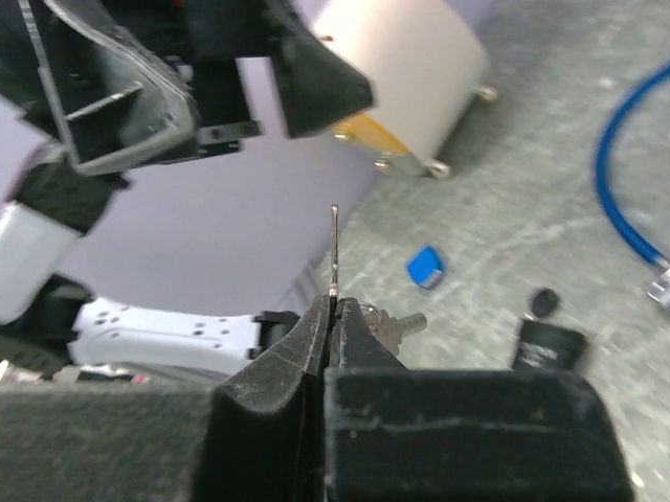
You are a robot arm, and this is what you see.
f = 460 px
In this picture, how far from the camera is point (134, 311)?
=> ~528 mm
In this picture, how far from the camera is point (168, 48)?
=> ~245 mm
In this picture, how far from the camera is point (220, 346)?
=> ~517 mm
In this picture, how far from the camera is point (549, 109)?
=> ~539 mm
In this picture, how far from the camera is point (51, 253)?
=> ~394 mm
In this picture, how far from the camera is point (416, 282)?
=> ~570 mm
